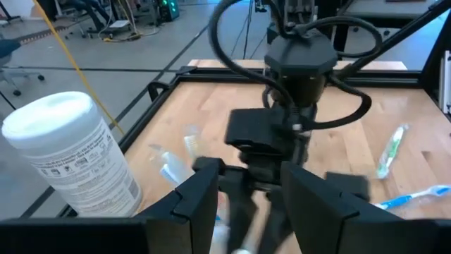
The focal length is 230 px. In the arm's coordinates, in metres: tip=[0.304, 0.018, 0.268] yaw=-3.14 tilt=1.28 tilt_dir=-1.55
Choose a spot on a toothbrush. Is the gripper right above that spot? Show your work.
Toothbrush: at (437, 190)
Where the gripper would land: below the image
Offset right in the image ≈ 0.323 m
Offset up in the image ≈ 0.166 m
Image right, in the arm's axes = (cos(yaw), sin(yaw)) = (cos(-3.14), sin(-3.14)) = (-1.000, -0.002)
Image up, in the arm's axes = (-sin(yaw), cos(yaw)) = (0.002, -1.000)
Move = offset right × image right + offset up × image up = 0.323 × (-1.000, -0.002) + 0.166 × (0.002, -1.000) = (-0.323, -0.167) m
Goal = tip + move = (0.304, 0.018) + (-0.323, -0.167) = (-0.019, -0.149) m
Length of the move = √((-0.323)² + (-0.167)²) = 0.364 m
Lined up (within 0.02 m)? 0.364 ≥ 0.02, so no
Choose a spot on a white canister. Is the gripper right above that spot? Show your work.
White canister: at (57, 131)
Where the gripper would land: below the image
Offset right in the image ≈ -0.219 m
Offset up in the image ≈ 0.137 m
Image right, in the arm's axes = (cos(yaw), sin(yaw)) = (cos(-3.14), sin(-3.14)) = (-1.000, -0.002)
Image up, in the arm's axes = (-sin(yaw), cos(yaw)) = (0.002, -1.000)
Move = offset right × image right + offset up × image up = -0.219 × (-1.000, -0.002) + 0.137 × (0.002, -1.000) = (0.219, -0.137) m
Goal = tip + move = (0.304, 0.018) + (0.219, -0.137) = (0.523, -0.119) m
Length of the move = √(0.219² + (-0.137)²) = 0.258 m
Lined up (within 0.02 m)? 0.258 ≥ 0.02, so no
